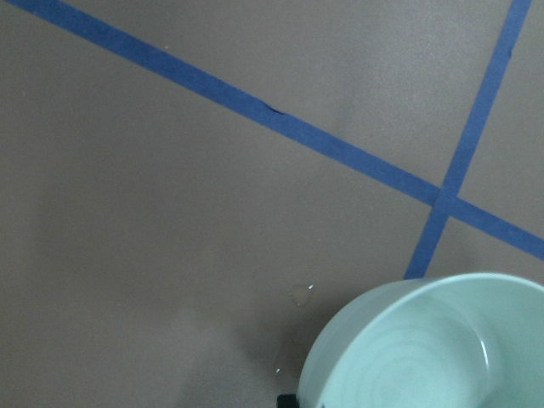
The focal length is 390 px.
What's the camera depth reading for the point at column 307, row 88, in centimeters? Round it.
18 cm
Give me the depth of the point at column 433, row 331. Measure in centimeters. Round it.
18 cm
depth of the point at column 448, row 180
Measure in centimeters. Round it.
19 cm
Identify the one closer to the camera: the point at column 118, row 149 or the point at column 484, row 105.
the point at column 118, row 149
Work out how far the point at column 403, row 207 is from the camera's viewpoint. Measure in centimeters. Round it.
19 cm
Please compute the straight-line distance between the point at column 318, row 330 and the point at column 118, row 149. Measure in centimeters. Round it.
12 cm
